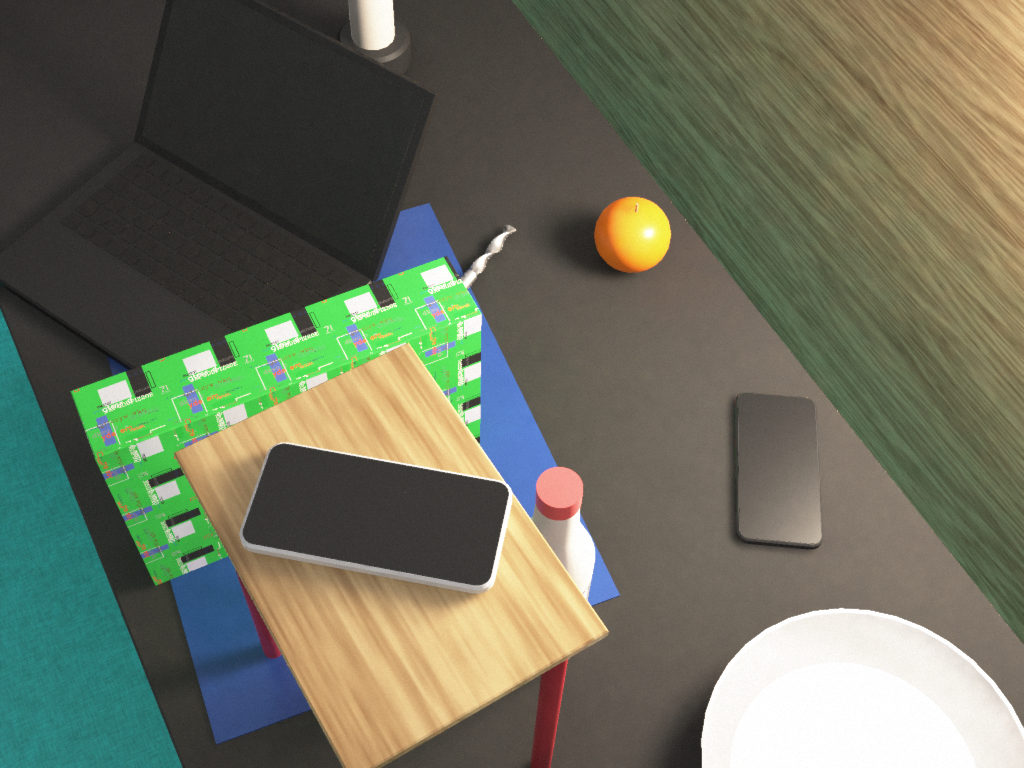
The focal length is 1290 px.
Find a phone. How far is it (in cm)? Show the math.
Pixel: (777, 471)
Opposite edges: (735, 471), (819, 471)
Size in pixels = 819 - 735 = 84 px
Actual size ~ 7.2 cm
Depth = focal length * actual size / size in pixels = 1290 * 7.2 / 84 = 110.6 cm
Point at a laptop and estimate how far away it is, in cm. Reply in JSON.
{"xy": [229, 187], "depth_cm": 123.9}
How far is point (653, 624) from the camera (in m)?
1.021
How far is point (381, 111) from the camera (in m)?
1.139
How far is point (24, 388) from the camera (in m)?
2.054
